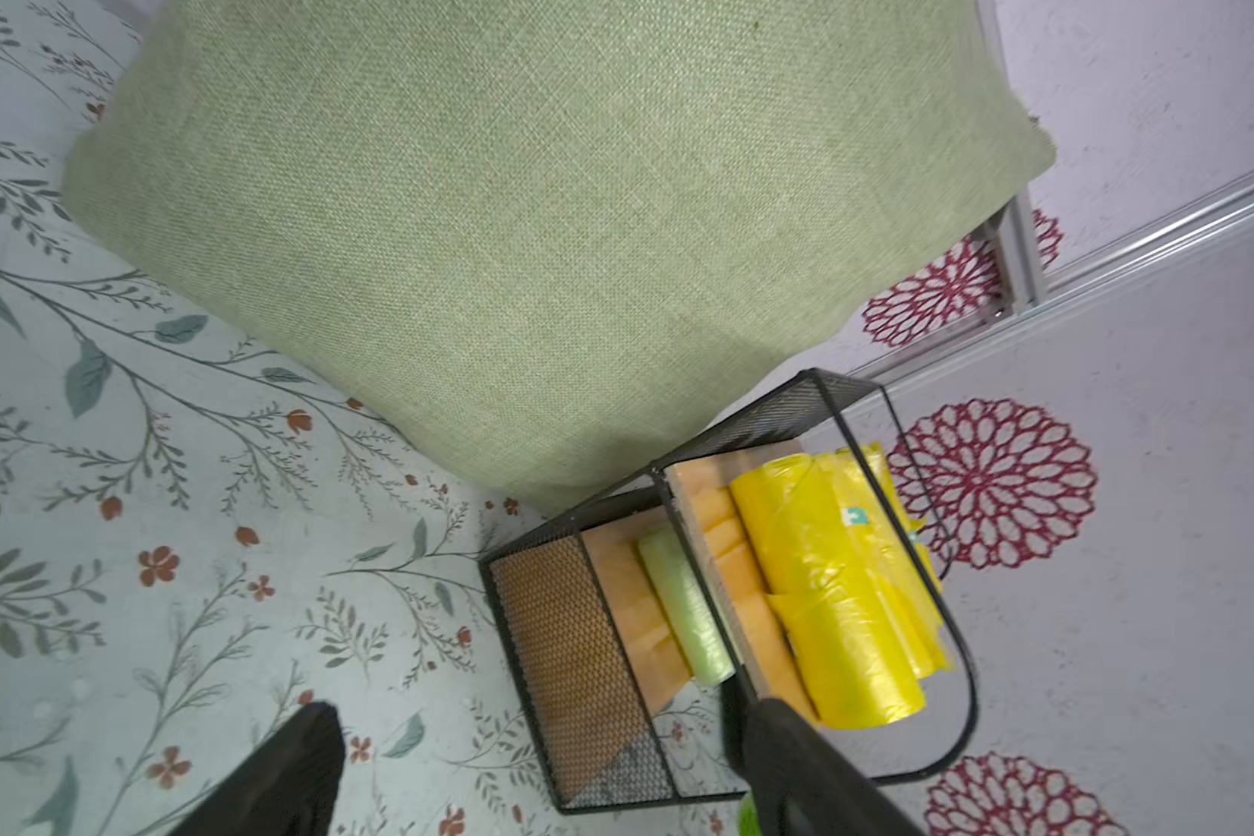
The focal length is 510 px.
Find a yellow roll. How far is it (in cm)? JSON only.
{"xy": [853, 662], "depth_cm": 25.6}
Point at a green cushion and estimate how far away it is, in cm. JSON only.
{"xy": [540, 203], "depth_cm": 21.1}
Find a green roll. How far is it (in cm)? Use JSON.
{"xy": [671, 573], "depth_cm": 46.2}
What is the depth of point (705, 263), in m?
0.245
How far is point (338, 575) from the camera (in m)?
0.286
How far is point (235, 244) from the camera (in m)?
0.231
